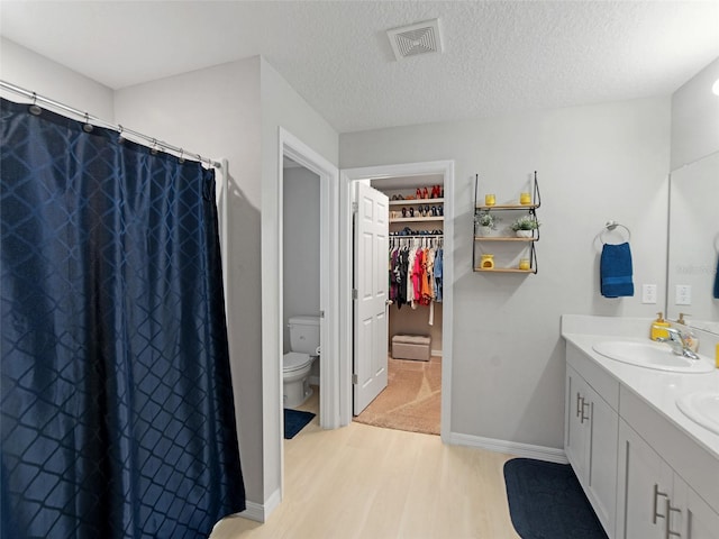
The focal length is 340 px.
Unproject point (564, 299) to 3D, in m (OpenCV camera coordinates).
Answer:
(1.38, 0.20, 2.27)

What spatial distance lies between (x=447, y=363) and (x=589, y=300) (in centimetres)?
103

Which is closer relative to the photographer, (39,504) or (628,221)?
(39,504)

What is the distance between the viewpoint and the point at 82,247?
1.20 meters

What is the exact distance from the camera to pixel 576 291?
225 cm

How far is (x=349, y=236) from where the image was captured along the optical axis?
2758 mm

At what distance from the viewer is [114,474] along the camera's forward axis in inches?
49.6

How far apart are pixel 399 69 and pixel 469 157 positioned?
2.92 ft

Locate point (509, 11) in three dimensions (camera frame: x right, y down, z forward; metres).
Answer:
(0.62, -1.07, 1.40)

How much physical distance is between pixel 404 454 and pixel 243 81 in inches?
101

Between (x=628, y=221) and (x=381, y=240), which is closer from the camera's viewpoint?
(x=628, y=221)

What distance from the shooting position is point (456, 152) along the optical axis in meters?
2.48

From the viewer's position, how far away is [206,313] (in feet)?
5.49

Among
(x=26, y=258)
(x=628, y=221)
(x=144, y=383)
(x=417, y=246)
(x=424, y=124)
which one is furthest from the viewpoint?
(x=417, y=246)

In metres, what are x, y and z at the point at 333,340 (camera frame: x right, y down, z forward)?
(-0.21, 0.57, 2.70)

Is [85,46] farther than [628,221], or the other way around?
[628,221]

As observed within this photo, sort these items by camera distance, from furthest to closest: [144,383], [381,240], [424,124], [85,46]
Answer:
[381,240]
[424,124]
[85,46]
[144,383]

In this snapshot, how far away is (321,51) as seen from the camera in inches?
66.3

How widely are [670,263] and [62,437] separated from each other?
3.11 metres

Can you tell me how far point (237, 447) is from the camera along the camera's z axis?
1782 millimetres

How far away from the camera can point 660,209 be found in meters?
2.11

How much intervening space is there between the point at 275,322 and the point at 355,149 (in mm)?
1569

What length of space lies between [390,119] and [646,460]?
7.71 feet
